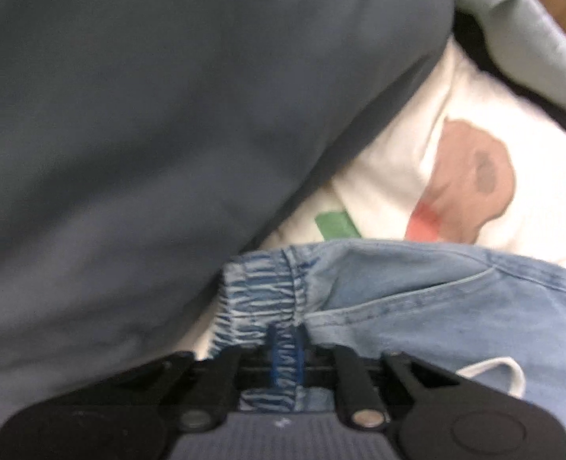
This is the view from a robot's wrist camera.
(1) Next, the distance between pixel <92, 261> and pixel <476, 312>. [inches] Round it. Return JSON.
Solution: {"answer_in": 7}
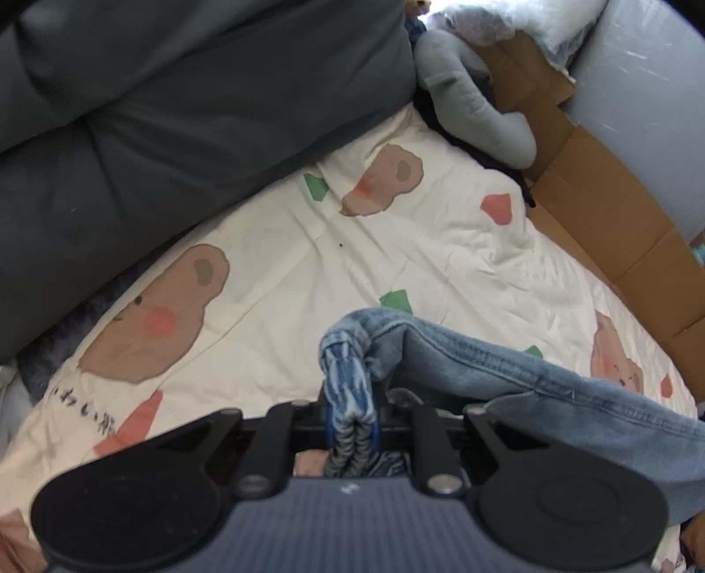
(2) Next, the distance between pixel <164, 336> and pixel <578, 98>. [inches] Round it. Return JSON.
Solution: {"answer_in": 33}
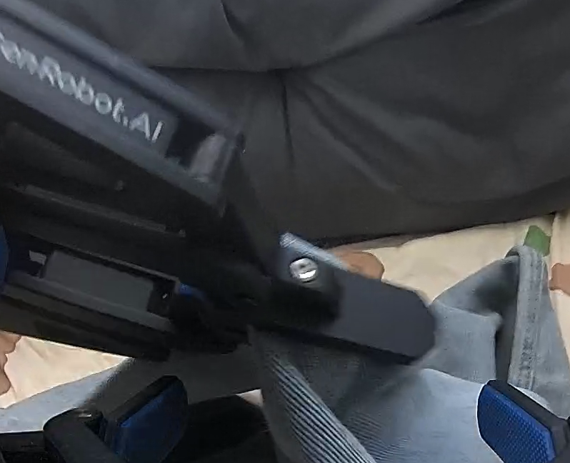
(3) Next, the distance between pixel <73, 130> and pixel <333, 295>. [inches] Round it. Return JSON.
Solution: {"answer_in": 3}
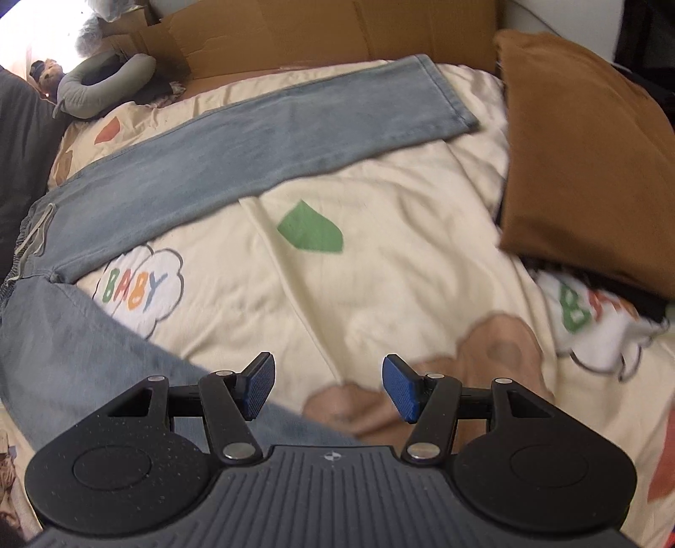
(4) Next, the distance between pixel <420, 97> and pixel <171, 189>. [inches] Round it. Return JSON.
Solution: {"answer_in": 14}
